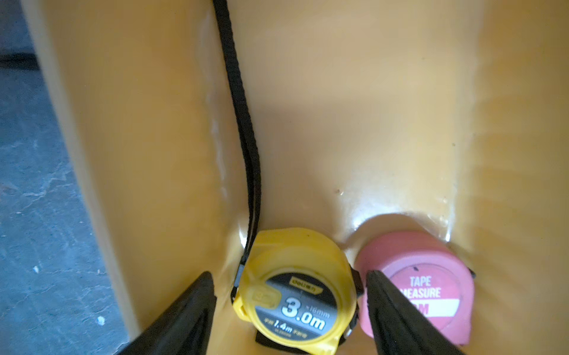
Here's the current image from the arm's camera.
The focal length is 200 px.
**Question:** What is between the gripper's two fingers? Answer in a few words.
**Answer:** a yellow tape measure

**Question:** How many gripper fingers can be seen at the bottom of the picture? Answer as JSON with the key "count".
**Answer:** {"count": 2}

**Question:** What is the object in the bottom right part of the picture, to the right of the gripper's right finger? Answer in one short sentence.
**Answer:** It is a pink tape measure.

**Question:** How far are the surface at x=454, y=32 and the surface at x=239, y=40 from each other? In meters, please. Just the number.
**Answer:** 0.104

**Question:** How far is it from the yellow tape measure at x=297, y=288 over to the pink tape measure at x=426, y=285? In meters, please. Just the number.
**Answer:** 0.065

